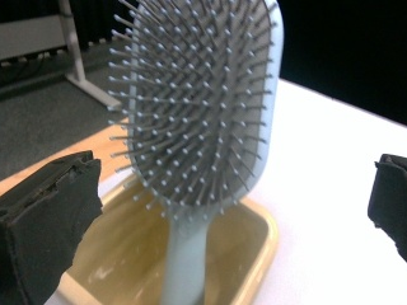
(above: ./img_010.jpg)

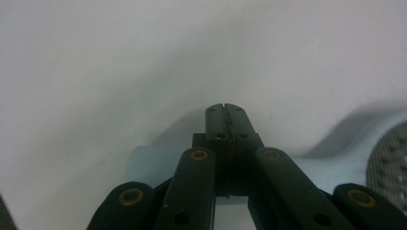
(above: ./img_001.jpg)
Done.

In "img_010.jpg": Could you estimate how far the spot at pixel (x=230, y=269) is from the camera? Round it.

That's 7 inches.

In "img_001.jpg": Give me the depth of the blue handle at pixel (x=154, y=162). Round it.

Close to 4 inches.

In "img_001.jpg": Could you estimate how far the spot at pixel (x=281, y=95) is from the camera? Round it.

Its depth is about 5 inches.

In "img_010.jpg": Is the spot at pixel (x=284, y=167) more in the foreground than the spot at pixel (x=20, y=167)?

Yes.

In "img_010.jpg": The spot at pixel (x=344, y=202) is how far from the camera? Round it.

12 inches, roughly.

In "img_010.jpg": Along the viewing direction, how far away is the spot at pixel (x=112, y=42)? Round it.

86 inches or so.

